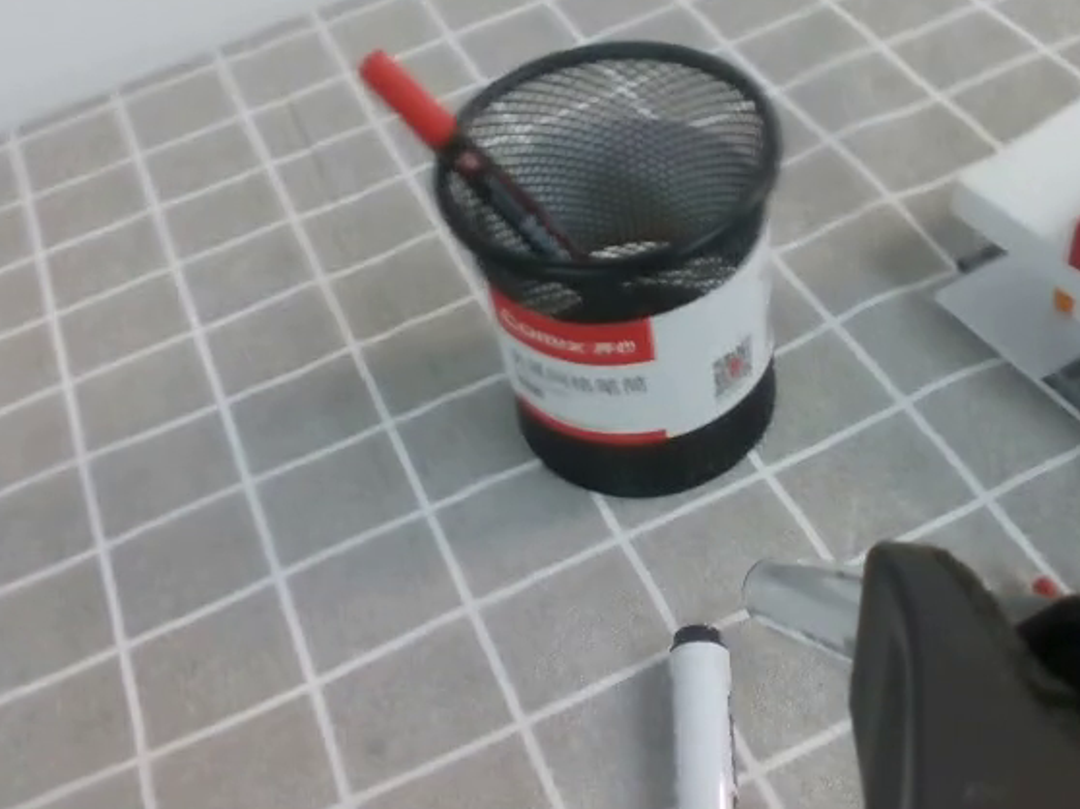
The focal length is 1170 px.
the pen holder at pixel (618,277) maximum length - 130mm.
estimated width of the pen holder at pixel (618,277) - 75mm.
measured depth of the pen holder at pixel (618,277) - 285mm.
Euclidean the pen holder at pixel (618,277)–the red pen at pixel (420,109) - 65mm.
